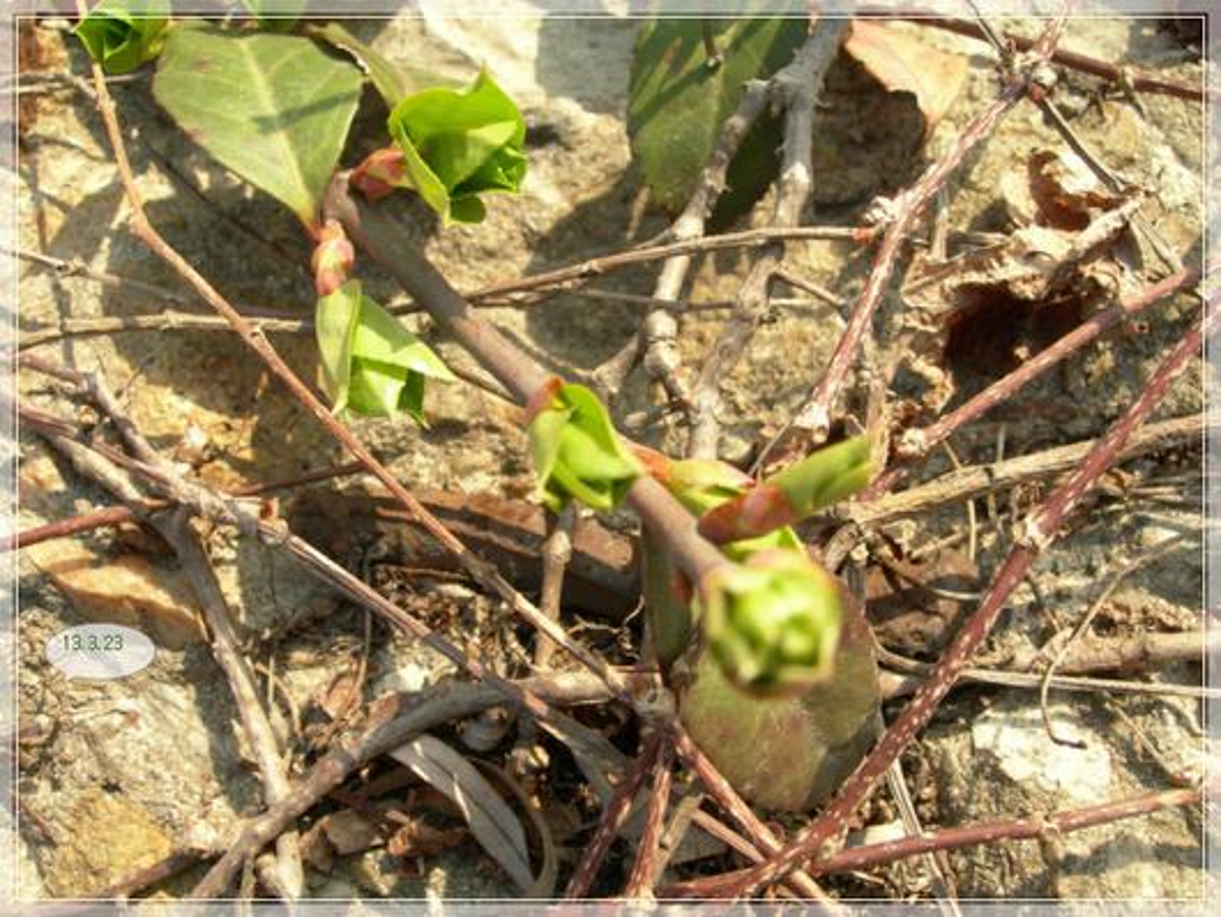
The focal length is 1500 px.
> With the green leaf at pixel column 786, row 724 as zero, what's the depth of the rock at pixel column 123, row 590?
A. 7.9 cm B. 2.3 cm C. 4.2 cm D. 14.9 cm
C
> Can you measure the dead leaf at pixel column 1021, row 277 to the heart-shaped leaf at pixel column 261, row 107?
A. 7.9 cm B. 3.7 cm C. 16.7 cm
C
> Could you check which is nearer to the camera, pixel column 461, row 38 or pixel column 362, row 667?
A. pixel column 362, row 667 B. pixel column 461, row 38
A
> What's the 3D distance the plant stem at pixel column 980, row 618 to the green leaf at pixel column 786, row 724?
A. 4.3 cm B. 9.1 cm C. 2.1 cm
A
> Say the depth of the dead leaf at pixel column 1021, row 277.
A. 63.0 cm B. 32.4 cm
B
